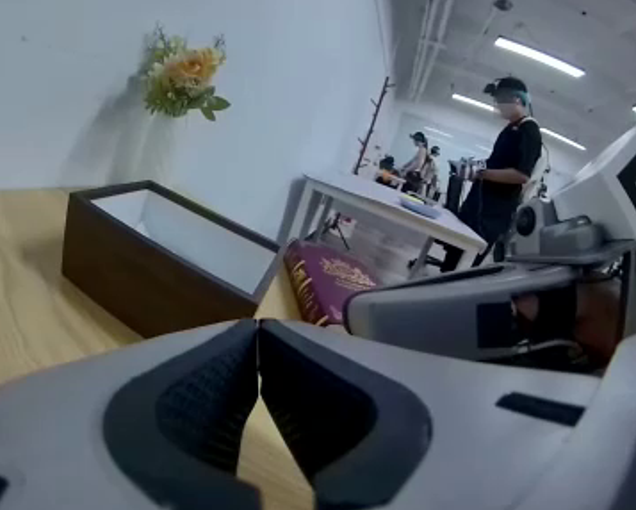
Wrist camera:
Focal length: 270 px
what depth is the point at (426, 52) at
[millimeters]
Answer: Looks like 3085 millimeters.
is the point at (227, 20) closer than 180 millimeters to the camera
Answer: No
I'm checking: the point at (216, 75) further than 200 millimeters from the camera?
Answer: Yes
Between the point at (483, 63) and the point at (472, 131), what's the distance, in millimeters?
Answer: roughly 1123 millimeters
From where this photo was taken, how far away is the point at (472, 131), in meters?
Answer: Somewhere near 4.114 meters.
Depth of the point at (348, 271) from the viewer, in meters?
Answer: 0.458 meters.
